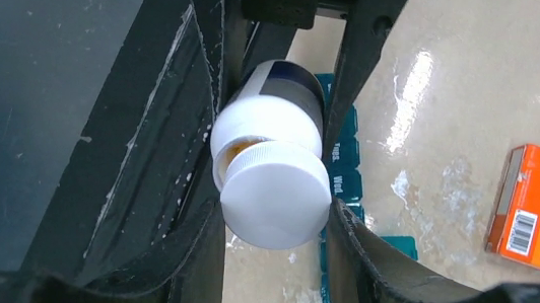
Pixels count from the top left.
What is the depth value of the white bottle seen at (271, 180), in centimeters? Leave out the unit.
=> 12.9
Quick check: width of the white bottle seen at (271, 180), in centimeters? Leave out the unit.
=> 4.7
